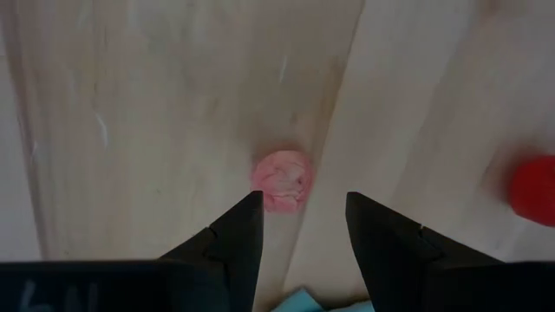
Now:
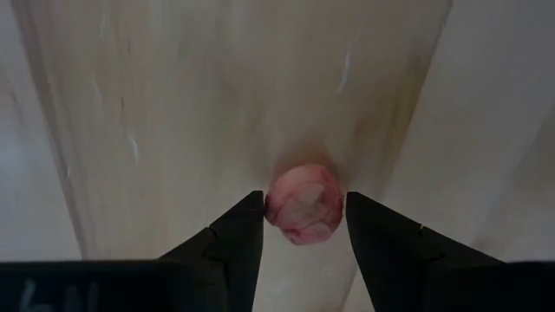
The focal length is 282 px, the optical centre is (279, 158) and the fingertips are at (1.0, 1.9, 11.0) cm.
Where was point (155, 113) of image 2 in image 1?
[125, 99]
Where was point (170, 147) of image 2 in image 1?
[137, 131]
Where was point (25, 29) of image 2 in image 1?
[8, 21]
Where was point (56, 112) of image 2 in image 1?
[29, 96]
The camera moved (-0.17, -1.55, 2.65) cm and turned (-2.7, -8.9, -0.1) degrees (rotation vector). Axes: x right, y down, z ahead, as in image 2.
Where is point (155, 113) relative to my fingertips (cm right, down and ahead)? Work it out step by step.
Match in image 1: (125, 99)
Lens distortion: small
Corrected for the turn = (125, 99) rotated by (2.7, 8.9, 0.1) degrees = (177, 89)
Shift in y = 89 − 113 = -24 px
Pixels from centre = 89 − 158 = -69 px
Depth = (focal length × move down − pixels from centre × move ahead) ÷ shift = (282 × (-1.55) − (-69) × 2.65) ÷ (-24) = (-437.1 − (-182.85)) ÷ (-24) = -254.25 ÷ (-24) = 10.6 cm
Right of the camera = (x − centre x) × depth ÷ focal length = (155 − 279) × 10.6 ÷ 282 = -4.7 cm
Down from the camera = (y − centre y) × depth ÷ focal length = (113 − 158) × 10.6 ÷ 282 = -1.7 cm
From the fingertips = (right, down, depth) − fingertips = (-4.7, -1.7, 10.6) − (1.0, 1.9, 11.0) = (-5.7, -3.6, -0.4) cm
Between the fingers? no
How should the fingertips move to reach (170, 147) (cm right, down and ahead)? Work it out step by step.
Match in image 1: (137, 131)
Lens distortion: small
Corrected for the turn = (137, 131) rotated by (2.7, 8.9, 0.1) degrees = (188, 119)
Shift in y = 119 − 147 = -28 px
Pixels from centre = 119 − 158 = -39 px
Depth = (focal length × move down − pixels from centre × move ahead) ÷ shift = (282 × (-1.55) − (-39) × 2.65) ÷ (-28) = (-437.1 − (-103.35)) ÷ (-28) = -333.75 ÷ (-28) = 11.9 cm
Right of the camera = (x − centre x) × depth ÷ focal length = (170 − 279) × 11.9 ÷ 282 = -4.6 cm
Down from the camera = (y − centre y) × depth ÷ focal length = (147 − 158) × 11.9 ÷ 282 = -0.5 cm
From the fingertips = (right, down, depth) − fingertips = (-4.6, -0.5, 11.9) − (1.0, 1.9, 11.0) = (-5.6, -2.4, 0.9) cm
Between the fingers? no
